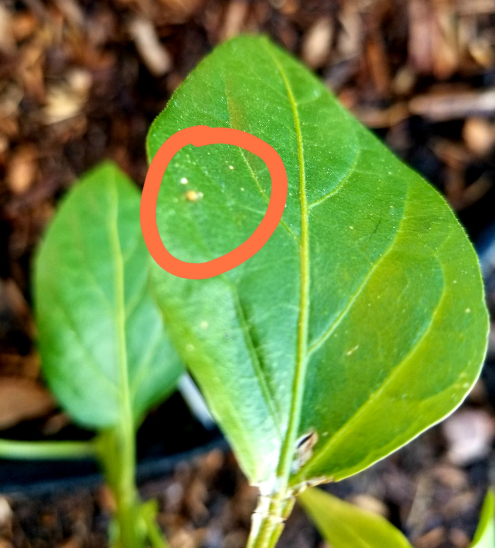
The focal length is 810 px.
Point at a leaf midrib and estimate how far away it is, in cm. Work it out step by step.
Position in the image: (302, 295)
Endpoints: (266, 45), (286, 482)
Span in pixels = sqrt((286 - 266)^2 + (482 - 45)^2) = 437 px
Physical span ≈ 6.9 cm
Distance from the camera = focal length * physical span / span in pixels = 810 * 6.9 / 437 = 12.8 cm
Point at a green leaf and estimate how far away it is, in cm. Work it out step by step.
Position in the image: (318, 276)
Endpoints: (226, 43), (381, 457)
Span in pixels = sqrt((381 - 226)^2 + (457 - 43)^2) = 442 px
Physical span ≈ 6.9 cm
Distance from the camera = focal length * physical span / span in pixels = 810 * 6.9 / 442 = 12.6 cm
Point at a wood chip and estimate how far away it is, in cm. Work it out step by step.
Position in the image: (150, 46)
Endpoints: (134, 17), (164, 73)
Span in pixels = sqrt((164 - 134)^2 + (73 - 17)^2) = 64 px
Physical span ≈ 1.7 cm
Distance from the camera = focal length * physical span / span in pixels = 810 * 1.7 / 64 = 21.5 cm
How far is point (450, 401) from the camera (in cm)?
12.4
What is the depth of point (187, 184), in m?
0.122
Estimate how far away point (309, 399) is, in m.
0.130
